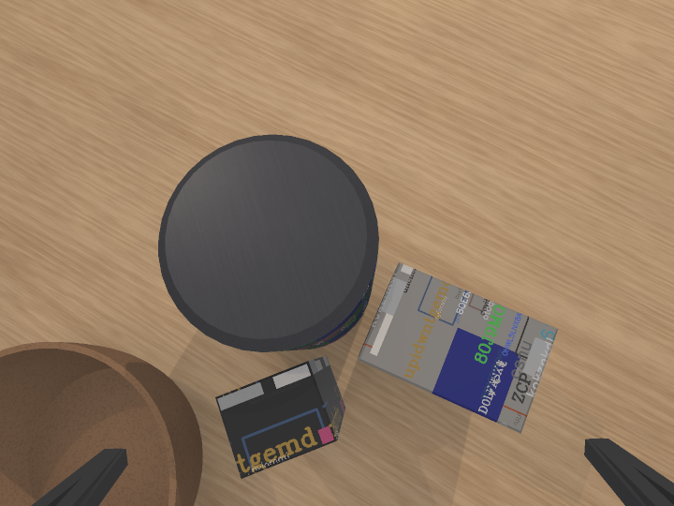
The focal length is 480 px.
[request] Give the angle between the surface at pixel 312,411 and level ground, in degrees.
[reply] 0°.
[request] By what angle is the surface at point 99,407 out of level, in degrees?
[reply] 0°.
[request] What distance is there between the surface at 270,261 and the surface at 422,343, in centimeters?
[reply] 6 cm.
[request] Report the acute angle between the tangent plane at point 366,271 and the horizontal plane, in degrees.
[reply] 45°.
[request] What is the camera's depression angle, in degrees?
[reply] 79°.
